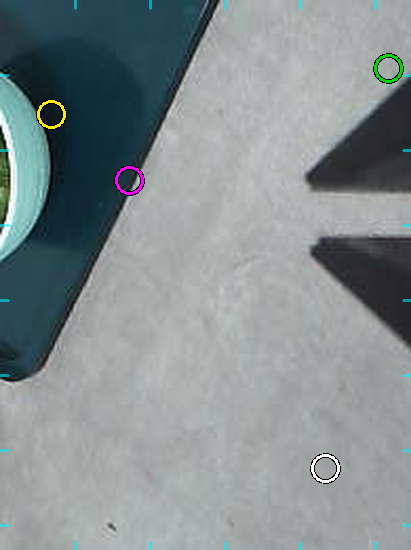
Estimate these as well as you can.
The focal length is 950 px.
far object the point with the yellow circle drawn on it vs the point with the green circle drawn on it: point with the yellow circle drawn on it
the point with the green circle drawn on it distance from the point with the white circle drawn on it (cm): 17.8
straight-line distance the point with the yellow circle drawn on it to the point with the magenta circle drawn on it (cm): 5.9
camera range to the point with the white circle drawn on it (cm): 43.8
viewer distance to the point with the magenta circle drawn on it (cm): 46.1
